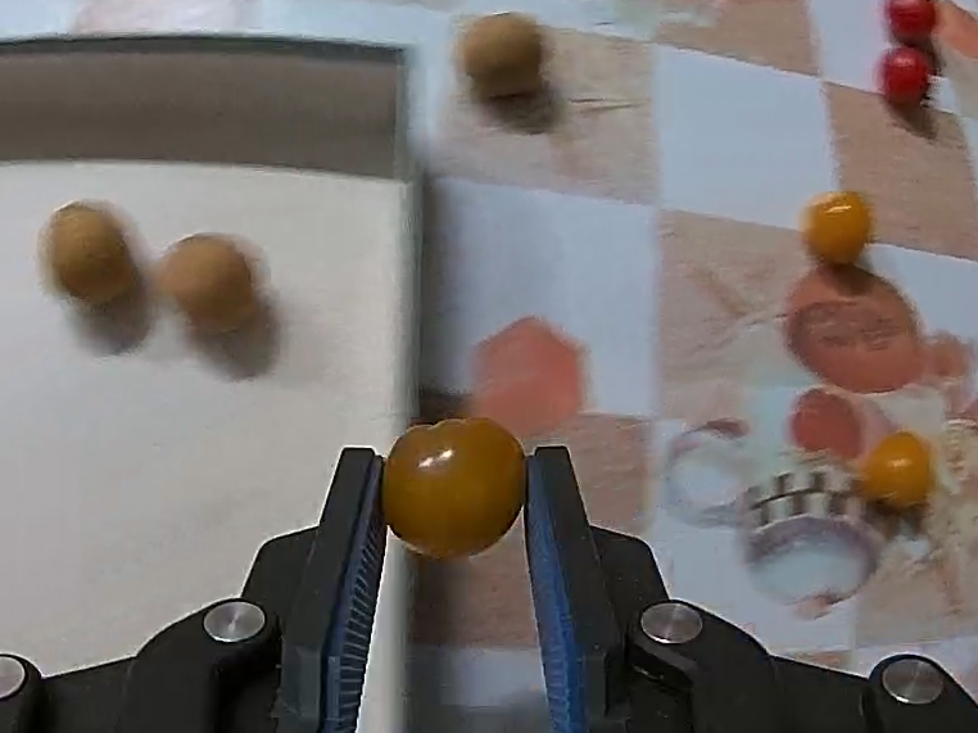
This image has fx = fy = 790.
To avoid crossing, the arm entering from the image's left edge should take which object, the red cherry tomato near (908, 13) or the brown fruit near (501, 53)? -> The brown fruit.
Name the side of the red cherry tomato near (908, 13) where the brown fruit near (501, 53) is, right or left. -> Left.
If the white tray near (9, 476) swapped spots with whatever lies at the centre of the frame, would the white tray near (9, 476) head left or right? -> Right.
